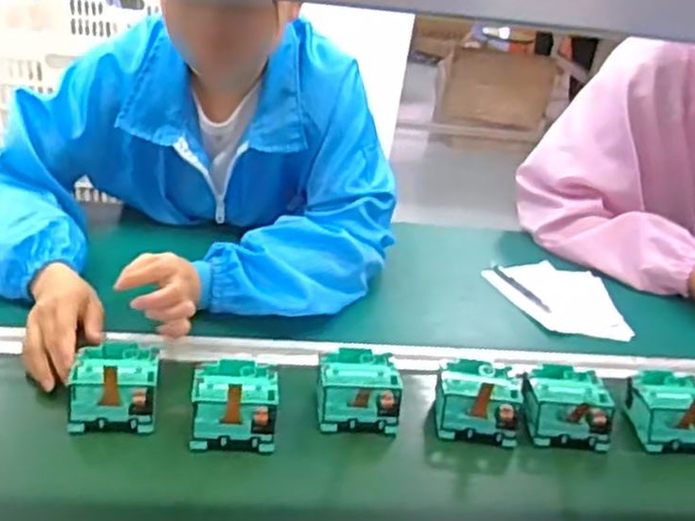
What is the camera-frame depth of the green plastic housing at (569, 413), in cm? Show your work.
Edges: (522, 408), (616, 408)
Physical span across the view ≈ 8.9 cm
Span in pixels = 616 - 522 = 94 px
Focal length ≈ 730 px
Depth = focal length × physical span / span in pixels = 730 × 8.9 / 94 = 69.1 cm
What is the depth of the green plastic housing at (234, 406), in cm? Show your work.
Edges: (234, 358), (234, 449)
Physical span across the view ≈ 8.2 cm
Span in pixels = 449 - 358 = 91 px
Depth = focal length × physical span / span in pixels = 730 × 8.2 / 91 = 65.8 cm
